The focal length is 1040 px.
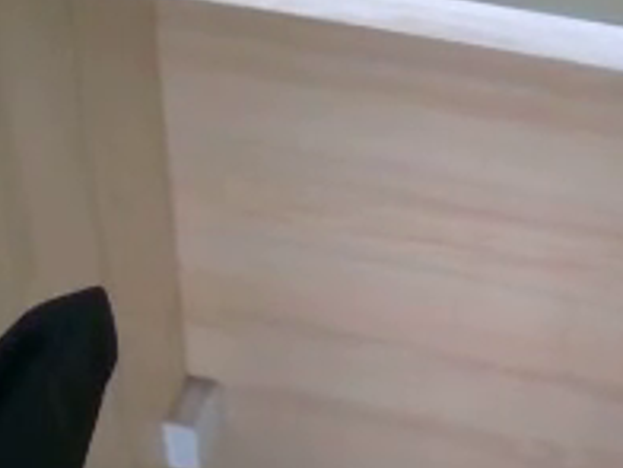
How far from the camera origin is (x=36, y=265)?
87.7cm

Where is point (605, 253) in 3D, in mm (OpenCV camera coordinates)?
(291, 18, 1018)

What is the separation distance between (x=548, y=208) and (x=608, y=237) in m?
0.066

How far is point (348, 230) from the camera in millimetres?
1088

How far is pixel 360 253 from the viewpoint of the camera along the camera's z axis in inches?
43.33

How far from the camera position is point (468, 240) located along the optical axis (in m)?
1.053

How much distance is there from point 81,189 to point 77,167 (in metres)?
0.022

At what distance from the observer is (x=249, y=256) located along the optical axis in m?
1.140

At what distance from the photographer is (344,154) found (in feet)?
3.394

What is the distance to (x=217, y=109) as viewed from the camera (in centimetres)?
104.5

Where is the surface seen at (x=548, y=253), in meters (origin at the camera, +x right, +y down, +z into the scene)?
(0.237, 0.019, 1.036)

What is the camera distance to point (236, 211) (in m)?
1.110

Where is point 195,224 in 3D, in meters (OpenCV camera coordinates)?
(-0.119, -0.007, 1.136)

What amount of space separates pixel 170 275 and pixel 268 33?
0.307 m

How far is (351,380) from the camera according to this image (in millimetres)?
1211

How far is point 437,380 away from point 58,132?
1.690 feet
